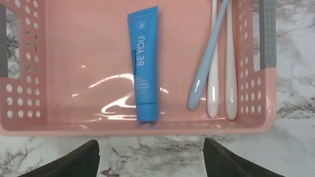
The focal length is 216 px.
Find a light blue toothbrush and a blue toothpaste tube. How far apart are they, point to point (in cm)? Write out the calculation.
Light blue toothbrush: pixel (210, 48), depth: about 27.4 cm
Blue toothpaste tube: pixel (144, 64), depth: about 27.2 cm
Offset in the image plane: about 8.7 cm
Depth offset = 27.4 - 27.2 = 0.2 cm
Total distance = sqrt(offset in the image plane^2 + depth offset^2) = sqrt(8.7^2 + 0.2^2) = 8.7 cm
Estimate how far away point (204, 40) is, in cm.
29.1
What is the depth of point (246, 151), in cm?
29.4
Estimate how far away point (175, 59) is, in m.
0.294
